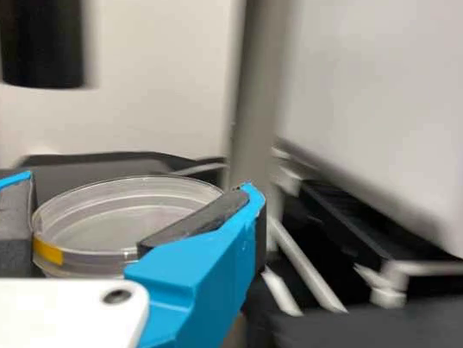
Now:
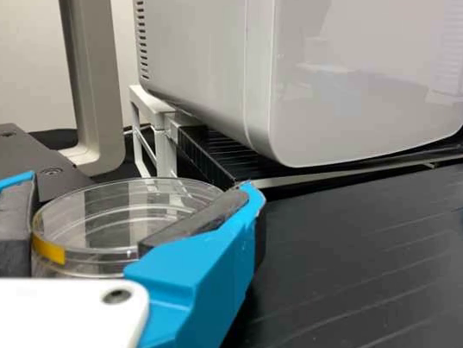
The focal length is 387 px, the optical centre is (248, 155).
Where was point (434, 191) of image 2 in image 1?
out of view
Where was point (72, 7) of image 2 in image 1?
[256, 63]
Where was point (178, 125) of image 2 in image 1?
[298, 178]
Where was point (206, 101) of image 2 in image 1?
[352, 164]
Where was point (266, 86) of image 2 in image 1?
[455, 170]
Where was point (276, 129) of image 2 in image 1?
[456, 216]
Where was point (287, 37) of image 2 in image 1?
out of view
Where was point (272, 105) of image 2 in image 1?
[458, 191]
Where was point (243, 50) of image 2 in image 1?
[426, 125]
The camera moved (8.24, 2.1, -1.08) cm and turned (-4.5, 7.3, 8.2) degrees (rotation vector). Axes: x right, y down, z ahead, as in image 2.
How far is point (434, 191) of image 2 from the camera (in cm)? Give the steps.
Same point in image 1: out of view, so can't triangulate
Estimated depth ≈ 28.3 cm
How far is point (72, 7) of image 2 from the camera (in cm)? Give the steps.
Same point in image 1: (256, 63)
Lens distortion: small
With the camera's turn undone = (256, 63) rotated by (4.5, -7.3, -8.2) degrees = (190, 33)
Disparity in x = 190 − 72 = 118 px
Pixels from centre = 190 − 248 = -58 px
Depth = (focal length × move right − pixels from centre × move ahead) ÷ disparity = (387 × 8.24 − (-58) × (-1.08)) ÷ 118 = (3188.88 − 62.64) ÷ 118 = 3126.24 ÷ 118 = 26.5 cm
